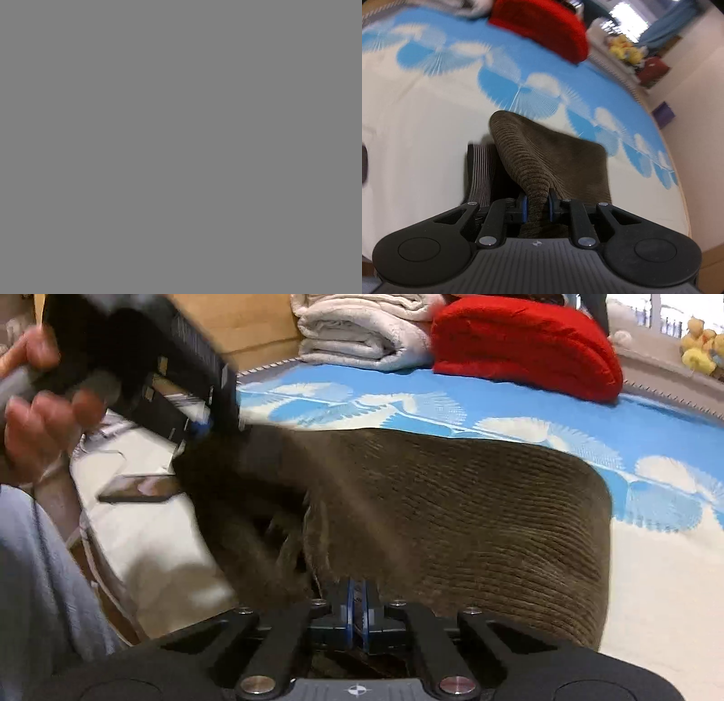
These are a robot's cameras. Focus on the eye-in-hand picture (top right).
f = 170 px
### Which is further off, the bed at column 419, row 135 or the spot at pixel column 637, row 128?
the spot at pixel column 637, row 128

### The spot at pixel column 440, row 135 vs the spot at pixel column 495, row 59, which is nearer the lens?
the spot at pixel column 440, row 135

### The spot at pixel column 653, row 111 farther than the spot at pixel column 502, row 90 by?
0.94 m

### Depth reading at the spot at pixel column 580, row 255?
0.05 m

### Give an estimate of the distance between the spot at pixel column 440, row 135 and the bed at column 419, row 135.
0.05 m

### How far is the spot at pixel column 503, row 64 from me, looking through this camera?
0.51 m

